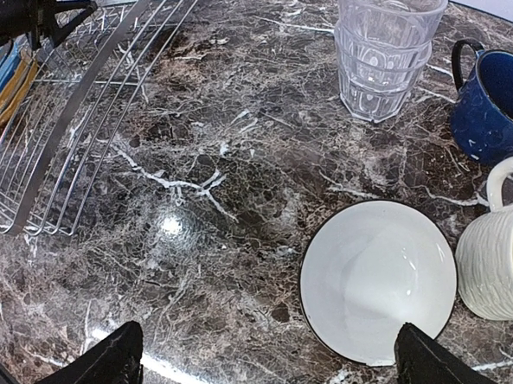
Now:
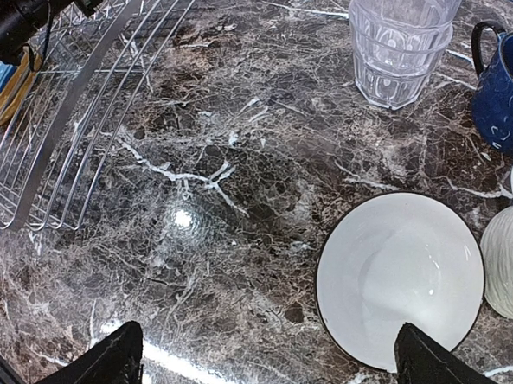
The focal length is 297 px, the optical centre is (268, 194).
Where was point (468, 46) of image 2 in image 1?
[449, 61]
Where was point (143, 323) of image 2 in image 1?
[139, 323]
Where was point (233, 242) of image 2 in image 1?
[223, 246]
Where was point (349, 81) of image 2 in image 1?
[334, 95]
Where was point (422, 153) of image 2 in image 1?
[402, 164]
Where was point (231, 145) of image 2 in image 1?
[222, 155]
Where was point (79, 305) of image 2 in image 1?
[74, 306]
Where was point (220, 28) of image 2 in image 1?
[213, 41]
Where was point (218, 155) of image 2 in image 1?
[210, 164]
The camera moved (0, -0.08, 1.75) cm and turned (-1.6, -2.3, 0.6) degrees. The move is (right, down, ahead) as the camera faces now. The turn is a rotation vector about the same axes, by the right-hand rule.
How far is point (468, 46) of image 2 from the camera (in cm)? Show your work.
Match in image 1: (449, 61)
Lens distortion: too large to triangulate
Estimated depth ≈ 26.2 cm
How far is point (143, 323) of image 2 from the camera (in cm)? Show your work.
Match in image 1: (139, 323)
Lens distortion: too large to triangulate
Estimated depth ≈ 24.5 cm
